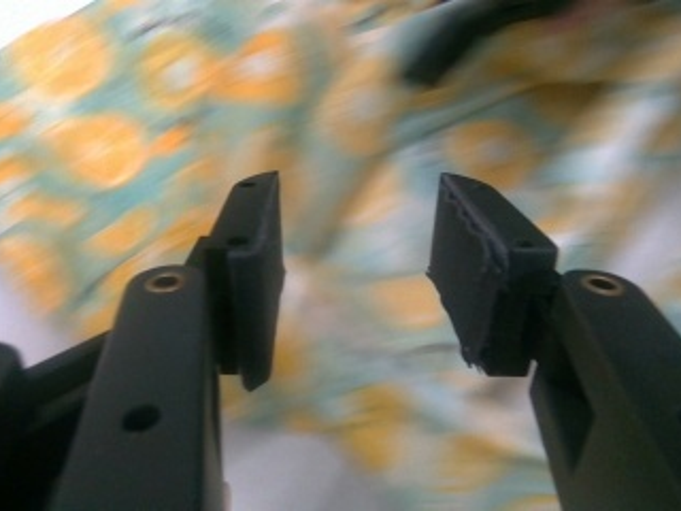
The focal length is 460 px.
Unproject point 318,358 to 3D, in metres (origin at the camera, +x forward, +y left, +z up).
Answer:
(0.191, 0.009, -0.043)

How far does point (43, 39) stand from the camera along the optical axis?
0.258 metres

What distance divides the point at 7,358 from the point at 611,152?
25.0 centimetres

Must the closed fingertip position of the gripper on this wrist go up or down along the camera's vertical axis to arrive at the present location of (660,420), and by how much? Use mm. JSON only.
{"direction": "down", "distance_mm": 24}

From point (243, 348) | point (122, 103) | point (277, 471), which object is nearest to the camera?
point (243, 348)

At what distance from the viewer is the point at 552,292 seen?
8.5cm

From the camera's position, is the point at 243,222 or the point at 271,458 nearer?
the point at 243,222

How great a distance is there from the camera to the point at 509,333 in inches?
3.52

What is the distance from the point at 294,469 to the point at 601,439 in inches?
5.30

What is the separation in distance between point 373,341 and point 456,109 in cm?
12.7

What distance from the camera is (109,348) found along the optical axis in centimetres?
6.4

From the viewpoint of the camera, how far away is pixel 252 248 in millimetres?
84

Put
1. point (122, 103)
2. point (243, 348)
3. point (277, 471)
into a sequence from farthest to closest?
point (122, 103) > point (277, 471) > point (243, 348)

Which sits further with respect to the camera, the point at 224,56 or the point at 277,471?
the point at 224,56

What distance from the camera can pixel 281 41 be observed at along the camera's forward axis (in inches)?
10.34

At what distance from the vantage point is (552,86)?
23.8 cm

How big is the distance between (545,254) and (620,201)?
0.551 feet

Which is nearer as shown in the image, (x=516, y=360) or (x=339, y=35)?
(x=516, y=360)

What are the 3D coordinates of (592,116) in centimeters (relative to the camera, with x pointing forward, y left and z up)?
(23.4, -12.6, 7.0)

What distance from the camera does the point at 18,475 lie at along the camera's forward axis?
2.37 inches

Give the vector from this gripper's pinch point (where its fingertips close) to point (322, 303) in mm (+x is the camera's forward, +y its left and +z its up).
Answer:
(93, 10, -25)

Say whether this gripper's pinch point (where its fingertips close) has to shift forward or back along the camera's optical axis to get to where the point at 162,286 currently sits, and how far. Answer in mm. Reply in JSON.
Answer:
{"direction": "back", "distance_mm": 26}

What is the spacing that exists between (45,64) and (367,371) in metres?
0.239

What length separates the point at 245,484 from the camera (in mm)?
171

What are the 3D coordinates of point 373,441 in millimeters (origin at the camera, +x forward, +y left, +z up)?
(178, -13, -72)

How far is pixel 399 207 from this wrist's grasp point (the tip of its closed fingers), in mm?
116

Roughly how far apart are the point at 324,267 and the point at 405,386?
61mm
